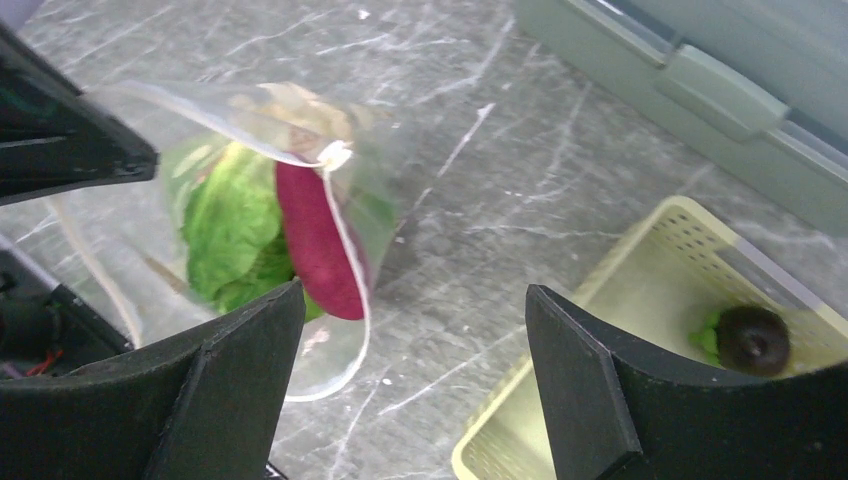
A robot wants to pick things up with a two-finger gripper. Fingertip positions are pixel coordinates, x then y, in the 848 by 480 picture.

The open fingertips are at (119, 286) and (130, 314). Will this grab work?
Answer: No

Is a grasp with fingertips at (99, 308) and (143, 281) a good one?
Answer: Yes

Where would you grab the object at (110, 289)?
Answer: [[109, 302], [132, 286]]

